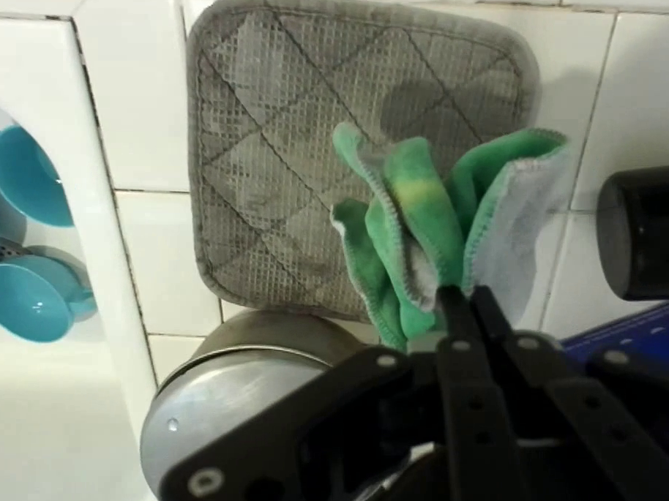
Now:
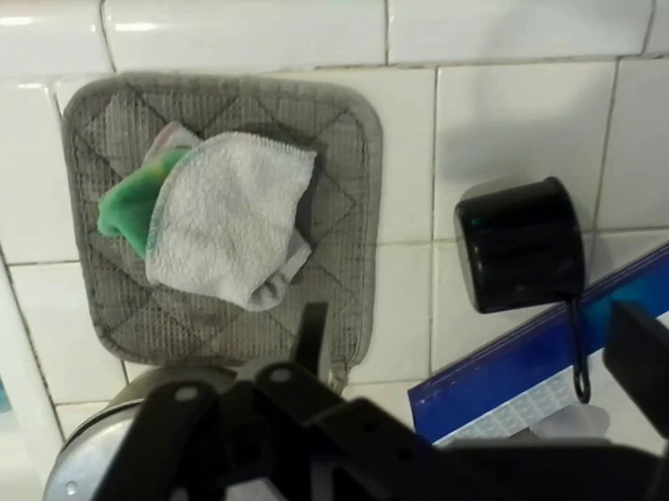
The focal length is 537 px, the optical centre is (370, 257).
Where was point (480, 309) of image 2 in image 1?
[625, 294]
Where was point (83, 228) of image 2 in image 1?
[198, 159]
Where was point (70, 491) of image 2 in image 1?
[172, 427]
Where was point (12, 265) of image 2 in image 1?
[118, 190]
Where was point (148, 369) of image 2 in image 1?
[245, 311]
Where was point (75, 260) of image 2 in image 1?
[184, 191]
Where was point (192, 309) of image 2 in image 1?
[301, 256]
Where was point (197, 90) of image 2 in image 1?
[342, 17]
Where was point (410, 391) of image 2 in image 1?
hidden
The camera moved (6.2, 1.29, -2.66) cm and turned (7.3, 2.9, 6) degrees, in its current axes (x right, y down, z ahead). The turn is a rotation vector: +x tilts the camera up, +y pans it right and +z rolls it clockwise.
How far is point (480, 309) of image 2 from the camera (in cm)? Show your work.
Same point in image 1: (625, 294)
Lens distortion: small
Corrected for the turn = (625, 294) rotated by (-7.3, -2.9, -6) degrees = (602, 337)
Parallax in x = 602 - 480 = 122 px
Pixels from centre = 602 - 370 = 232 px
Depth = (focal length * move right - pixels from centre * move ahead) / parallax = (537 * 6.2 - 232 * (-2.66)) / 122 = (3329.4 - (-617.12)) / 122 = 3946.52 / 122 = 32.3 cm
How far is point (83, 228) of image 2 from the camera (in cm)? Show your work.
Same point in image 1: (198, 159)
Lens distortion: small
Corrected for the turn = (198, 159) rotated by (-7.3, -2.9, -6) degrees = (164, 247)
Parallax in x = 164 - 83 = 81 px
Pixels from centre = 164 - 370 = -206 px
Depth = (focal length * move right - pixels from centre * move ahead) / parallax = (537 * 6.2 - (-206) * (-2.66)) / 81 = (3329.4 - 547.96) / 81 = 2781.44 / 81 = 34.3 cm
